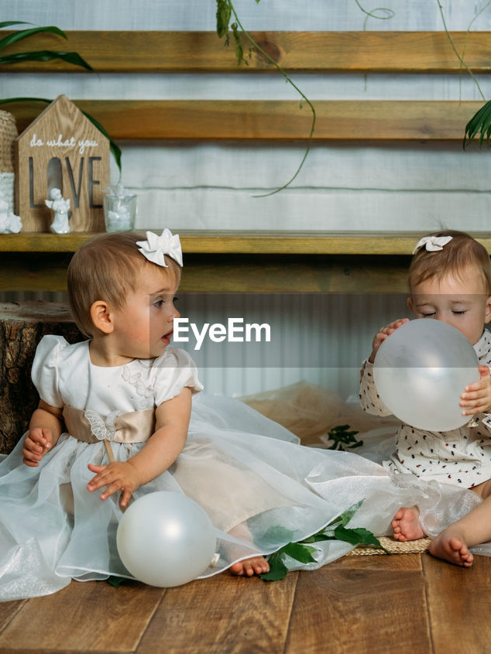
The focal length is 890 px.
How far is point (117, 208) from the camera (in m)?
2.18
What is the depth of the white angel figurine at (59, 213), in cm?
218.0
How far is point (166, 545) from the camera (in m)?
1.28
